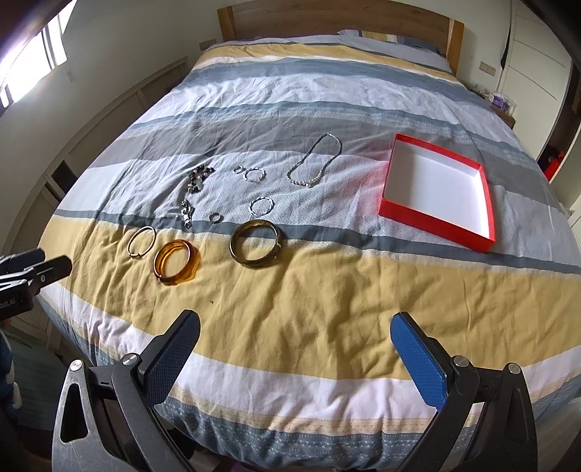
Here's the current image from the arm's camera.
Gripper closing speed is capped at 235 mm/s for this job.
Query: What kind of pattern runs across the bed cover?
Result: Stripes
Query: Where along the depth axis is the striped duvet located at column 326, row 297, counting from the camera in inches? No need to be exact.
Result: 10 inches
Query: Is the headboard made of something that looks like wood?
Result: Yes, the headboard looks wooden.
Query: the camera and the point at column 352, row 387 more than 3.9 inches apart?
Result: Yes
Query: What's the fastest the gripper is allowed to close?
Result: 235 mm/s
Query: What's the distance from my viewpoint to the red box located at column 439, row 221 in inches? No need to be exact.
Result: 11 inches
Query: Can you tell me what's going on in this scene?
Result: A bed with a wooden headboard has bracelets, a necklace and other small jewellery laid out on its cover, next to an empty red-rimmed tray with a white inside. Dark robot grippers reach in from the bottom and left edges of the view.
